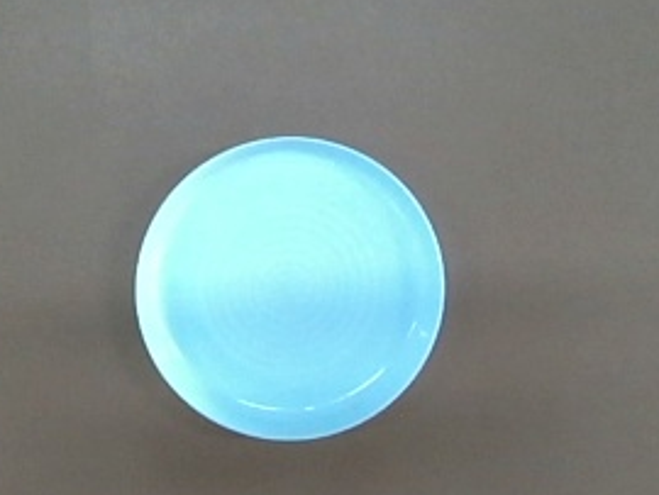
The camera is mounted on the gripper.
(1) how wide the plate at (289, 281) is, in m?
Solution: 0.186 meters
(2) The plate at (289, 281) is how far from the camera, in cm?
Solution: Roughly 58.1 centimeters from the viewpoint.
